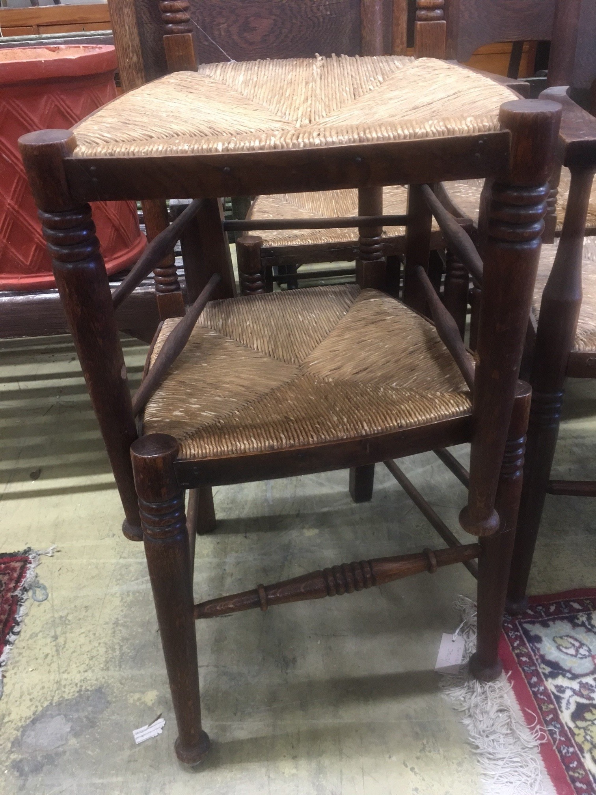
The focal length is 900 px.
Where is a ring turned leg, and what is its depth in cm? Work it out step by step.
Position in the image: (86, 305)
Edges: (44, 129), (140, 540)
Apparent size = sqrt((140 - 44)^2 + (540 - 129)^2) = 422 px
Physical size: about 39.7 cm
Depth = focal length * physical size / apparent size = 900 * 39.7 / 422 = 84.7 cm
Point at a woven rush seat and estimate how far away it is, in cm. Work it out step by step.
Position in the image: (292, 107)
Edges: (73, 129), (509, 90)
Apparent size = sqrt((509 - 73)^2 + (129 - 90)^2) = 438 px
Physical size: about 44.4 cm
Depth = focal length * physical size / apparent size = 900 * 44.4 / 438 = 91.2 cm
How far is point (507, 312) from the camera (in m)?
0.864
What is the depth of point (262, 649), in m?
1.284
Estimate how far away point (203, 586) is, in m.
1.406
